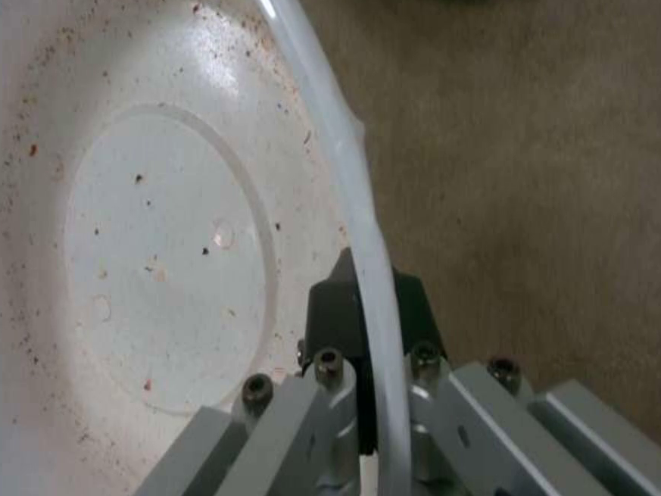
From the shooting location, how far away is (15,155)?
17.7 centimetres

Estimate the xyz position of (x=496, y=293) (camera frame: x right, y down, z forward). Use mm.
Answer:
(315, 64, 707)

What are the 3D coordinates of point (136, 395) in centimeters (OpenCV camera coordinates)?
(-9.9, 5.7, 19.1)

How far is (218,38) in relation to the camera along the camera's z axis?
157mm

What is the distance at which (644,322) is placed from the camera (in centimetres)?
61.4

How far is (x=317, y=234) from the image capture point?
0.160 meters

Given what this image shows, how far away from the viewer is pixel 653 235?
1.941 feet

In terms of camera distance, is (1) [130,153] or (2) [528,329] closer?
(1) [130,153]

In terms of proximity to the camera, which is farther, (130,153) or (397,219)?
(397,219)

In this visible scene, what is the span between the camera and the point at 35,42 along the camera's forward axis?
0.534ft

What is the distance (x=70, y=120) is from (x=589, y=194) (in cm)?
71.5

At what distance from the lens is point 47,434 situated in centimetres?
18.4

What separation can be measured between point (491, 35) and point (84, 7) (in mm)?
656

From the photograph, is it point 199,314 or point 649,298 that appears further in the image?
point 649,298

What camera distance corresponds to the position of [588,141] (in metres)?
0.613

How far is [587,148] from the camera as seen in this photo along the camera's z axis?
615mm

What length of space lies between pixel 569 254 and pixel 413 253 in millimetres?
272

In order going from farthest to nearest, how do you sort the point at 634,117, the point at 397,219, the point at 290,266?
1. the point at 397,219
2. the point at 634,117
3. the point at 290,266

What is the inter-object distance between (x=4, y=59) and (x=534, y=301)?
0.745 m

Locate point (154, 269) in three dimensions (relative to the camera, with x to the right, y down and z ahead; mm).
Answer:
(-86, 8, 182)

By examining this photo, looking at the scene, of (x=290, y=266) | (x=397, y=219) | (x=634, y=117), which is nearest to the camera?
(x=290, y=266)

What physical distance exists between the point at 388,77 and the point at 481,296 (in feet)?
1.204

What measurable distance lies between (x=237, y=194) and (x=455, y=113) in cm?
61.5
